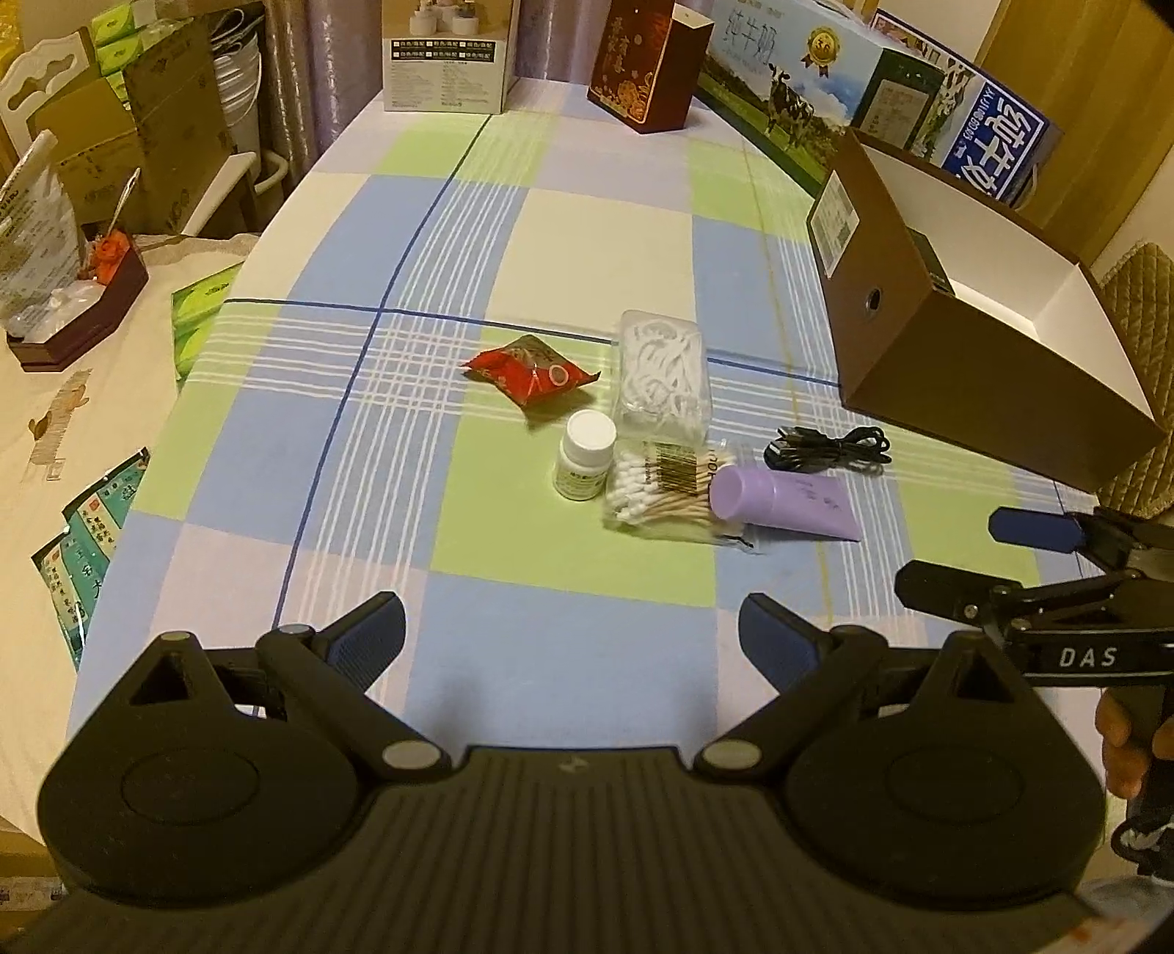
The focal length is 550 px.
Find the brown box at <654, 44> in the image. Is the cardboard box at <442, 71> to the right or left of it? left
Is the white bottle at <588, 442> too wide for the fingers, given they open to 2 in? no
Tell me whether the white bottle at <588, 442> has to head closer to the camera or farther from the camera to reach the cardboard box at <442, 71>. farther
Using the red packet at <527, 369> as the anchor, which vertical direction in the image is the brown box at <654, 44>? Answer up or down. up
